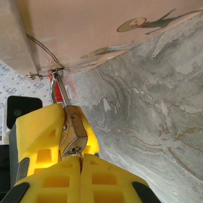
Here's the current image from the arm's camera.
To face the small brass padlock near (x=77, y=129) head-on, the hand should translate 2mm left and 13mm up.
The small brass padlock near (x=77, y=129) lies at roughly 101mm from the camera.
